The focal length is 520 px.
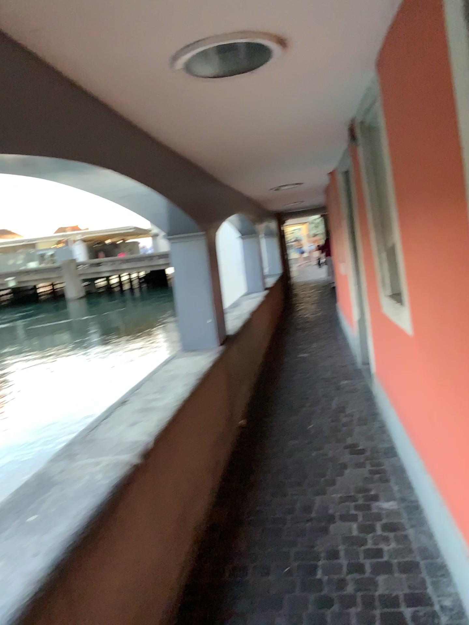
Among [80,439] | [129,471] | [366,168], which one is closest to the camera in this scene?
[129,471]

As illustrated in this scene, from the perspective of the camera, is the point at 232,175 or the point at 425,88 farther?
the point at 232,175

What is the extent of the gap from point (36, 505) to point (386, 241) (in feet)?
5.80

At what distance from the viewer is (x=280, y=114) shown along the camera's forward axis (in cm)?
259

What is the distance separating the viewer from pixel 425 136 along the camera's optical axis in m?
1.43

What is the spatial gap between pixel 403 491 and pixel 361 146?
5.72ft

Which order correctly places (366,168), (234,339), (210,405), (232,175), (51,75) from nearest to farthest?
1. (51,75)
2. (366,168)
3. (210,405)
4. (232,175)
5. (234,339)

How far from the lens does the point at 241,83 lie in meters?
2.05

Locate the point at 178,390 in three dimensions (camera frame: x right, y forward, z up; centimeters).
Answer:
(-30, 288, -47)

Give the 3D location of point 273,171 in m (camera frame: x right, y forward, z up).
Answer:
(0.34, 4.42, 1.14)

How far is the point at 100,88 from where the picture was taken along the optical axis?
1.85 m

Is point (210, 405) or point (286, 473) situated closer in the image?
point (286, 473)

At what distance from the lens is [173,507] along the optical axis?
2348 mm

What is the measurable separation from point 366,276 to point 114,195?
155 cm

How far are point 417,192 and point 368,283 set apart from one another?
159 cm

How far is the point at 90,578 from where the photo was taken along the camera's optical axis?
150cm

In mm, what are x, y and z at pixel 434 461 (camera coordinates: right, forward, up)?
(772, 1999, -598)

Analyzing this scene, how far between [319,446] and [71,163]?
7.95ft

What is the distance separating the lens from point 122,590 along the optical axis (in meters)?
1.72

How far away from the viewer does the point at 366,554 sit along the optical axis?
88.4 inches

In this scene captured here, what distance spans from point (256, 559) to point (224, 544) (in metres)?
0.21

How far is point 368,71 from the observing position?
2.12 meters
